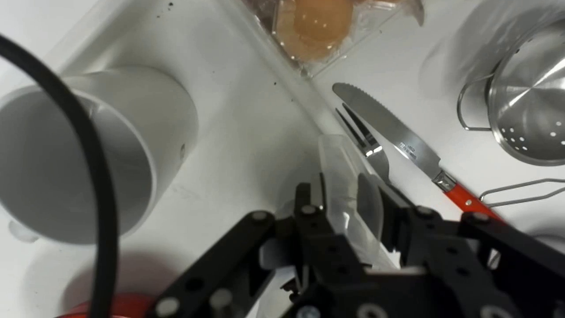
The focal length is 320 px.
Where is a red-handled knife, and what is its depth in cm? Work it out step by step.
Pixel: (412, 148)
Endpoints: (410, 160), (425, 143)
Size in the image = sqrt((425 - 410)^2 + (160 - 143)^2) = 23 px
Real size ≈ 1.7 cm
Distance from the camera = focal length * real size / size in the image = 320 * 1.7 / 23 = 23.7 cm
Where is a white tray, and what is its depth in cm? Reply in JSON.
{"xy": [229, 132], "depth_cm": 24.4}
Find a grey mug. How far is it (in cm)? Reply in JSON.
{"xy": [152, 119], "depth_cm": 16.2}
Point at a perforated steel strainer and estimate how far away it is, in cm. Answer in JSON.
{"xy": [534, 106], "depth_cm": 21.9}
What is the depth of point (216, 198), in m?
0.264
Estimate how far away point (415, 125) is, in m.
0.243
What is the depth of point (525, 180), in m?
0.266
